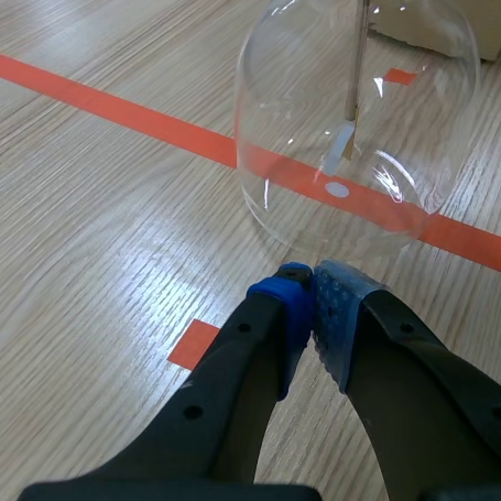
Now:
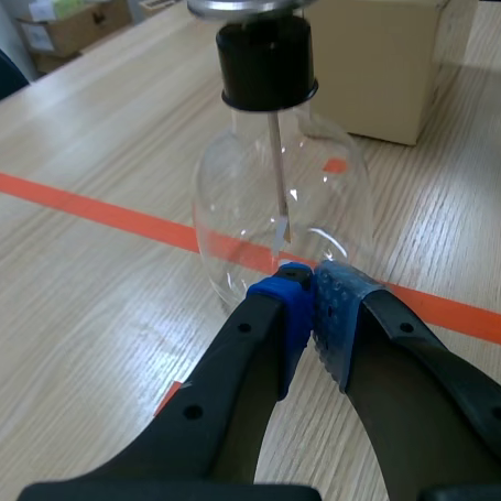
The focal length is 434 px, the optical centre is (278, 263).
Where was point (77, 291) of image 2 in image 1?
[76, 198]
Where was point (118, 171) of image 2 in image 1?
[130, 60]
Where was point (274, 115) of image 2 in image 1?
out of view
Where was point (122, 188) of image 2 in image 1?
[135, 81]
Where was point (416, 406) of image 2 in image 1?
on the gripper
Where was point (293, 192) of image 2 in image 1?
[379, 82]
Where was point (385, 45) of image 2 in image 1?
out of view
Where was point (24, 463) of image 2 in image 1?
[3, 403]
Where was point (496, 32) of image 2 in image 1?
out of view
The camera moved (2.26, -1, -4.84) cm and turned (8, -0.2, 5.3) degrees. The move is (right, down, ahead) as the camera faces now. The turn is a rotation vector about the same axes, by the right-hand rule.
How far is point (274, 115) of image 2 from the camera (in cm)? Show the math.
In image 1: out of view, so can't triangulate
Depth ≈ 17.0 cm
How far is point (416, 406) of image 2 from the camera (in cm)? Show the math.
In image 1: it moves with the camera, so can't triangulate
Depth ≈ 8.3 cm
